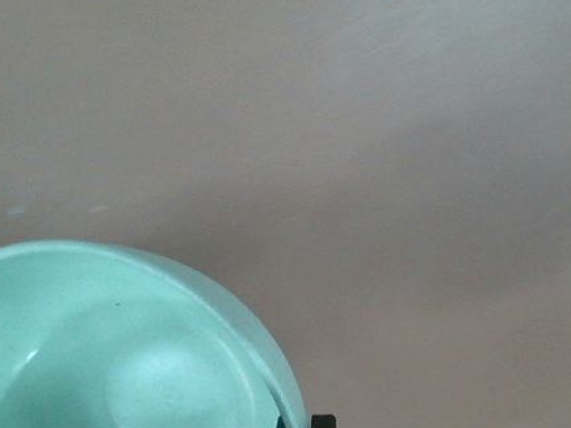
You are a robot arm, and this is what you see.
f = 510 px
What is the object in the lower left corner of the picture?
It is a rounded, pale green-blue dish that resembles a bowl.
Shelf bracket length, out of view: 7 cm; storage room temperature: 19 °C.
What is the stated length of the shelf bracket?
7 cm.
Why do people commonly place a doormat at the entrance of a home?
A doormat allows people to wipe dirt and moisture from their shoes before entering.
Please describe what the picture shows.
The picture shows part of a pale turquoise bowl resting on a plain, brownish-grey surface.
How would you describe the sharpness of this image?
Soft and somewhat blurry.
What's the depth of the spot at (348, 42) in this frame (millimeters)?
It's about 342 mm away.
